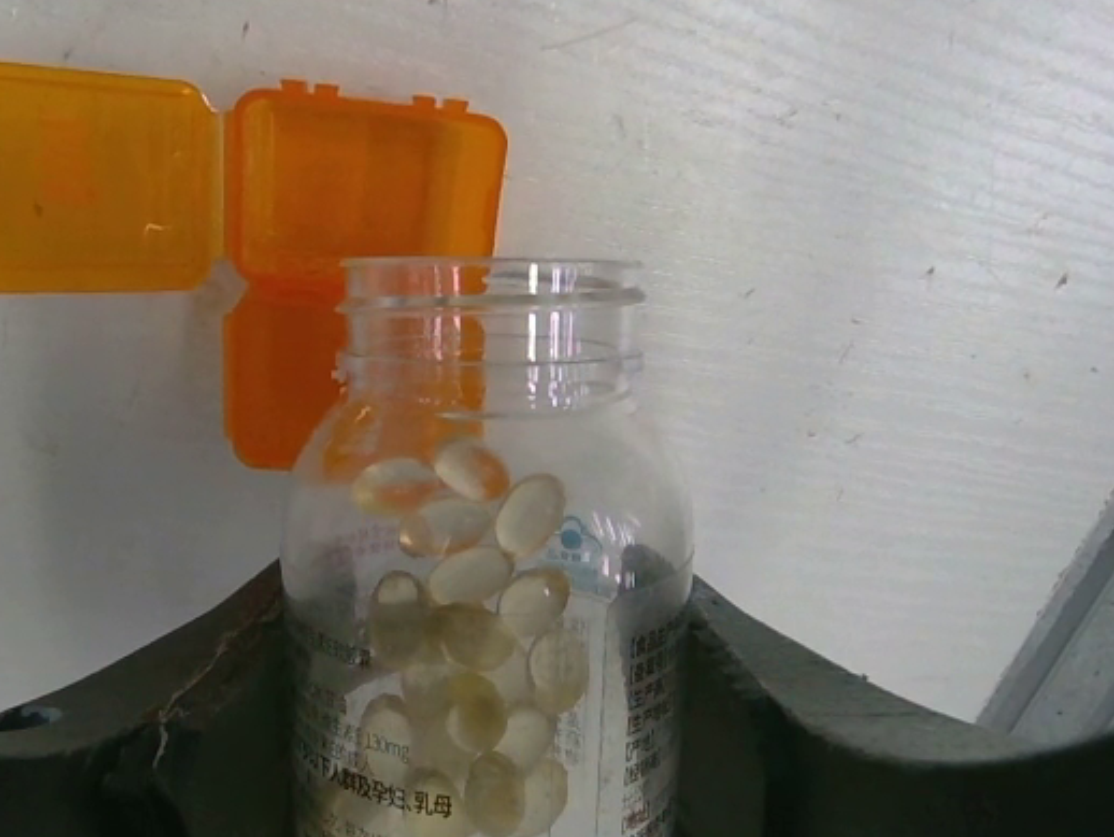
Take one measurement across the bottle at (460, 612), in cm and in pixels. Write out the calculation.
Actual size ≈ 4.8 cm
Opposite edges: (287, 612), (678, 612)
Apparent size = 678 - 287 = 391 px
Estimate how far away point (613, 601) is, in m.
0.10
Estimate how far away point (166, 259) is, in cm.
11.8
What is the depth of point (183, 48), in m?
0.13
